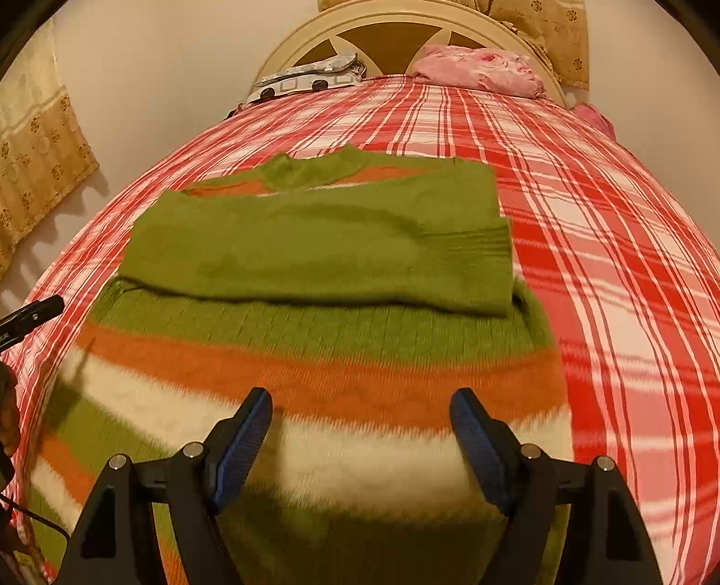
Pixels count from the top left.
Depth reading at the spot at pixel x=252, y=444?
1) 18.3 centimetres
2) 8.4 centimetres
2
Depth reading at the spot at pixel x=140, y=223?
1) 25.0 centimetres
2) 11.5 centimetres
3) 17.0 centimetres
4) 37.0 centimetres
1
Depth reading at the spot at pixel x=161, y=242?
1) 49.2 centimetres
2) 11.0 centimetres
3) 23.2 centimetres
3
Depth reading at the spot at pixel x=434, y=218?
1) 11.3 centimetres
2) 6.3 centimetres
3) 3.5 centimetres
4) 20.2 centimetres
4
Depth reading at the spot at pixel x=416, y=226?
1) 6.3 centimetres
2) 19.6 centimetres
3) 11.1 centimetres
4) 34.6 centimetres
2
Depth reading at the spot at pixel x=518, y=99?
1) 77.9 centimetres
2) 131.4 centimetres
1
